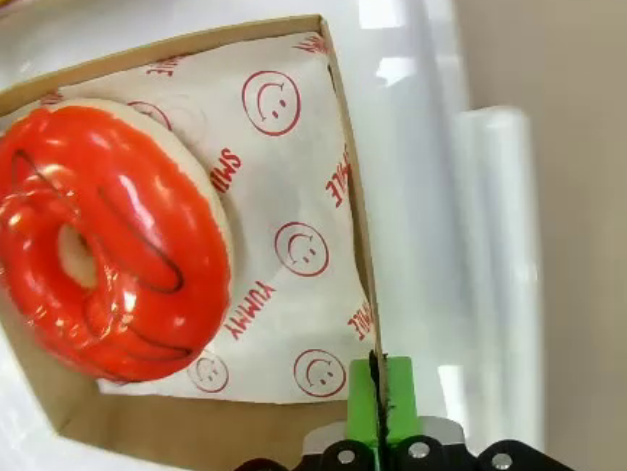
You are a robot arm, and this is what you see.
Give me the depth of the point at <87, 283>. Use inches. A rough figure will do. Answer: I'd say 6 inches.
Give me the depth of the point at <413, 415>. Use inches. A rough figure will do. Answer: I'd say 5 inches.
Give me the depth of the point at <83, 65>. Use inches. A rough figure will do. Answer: I'd say 6 inches.
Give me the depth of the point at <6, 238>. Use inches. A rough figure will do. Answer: I'd say 6 inches.
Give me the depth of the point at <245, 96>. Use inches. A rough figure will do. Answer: I'd say 6 inches.
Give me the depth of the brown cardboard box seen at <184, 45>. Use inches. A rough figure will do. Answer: I'd say 6 inches.
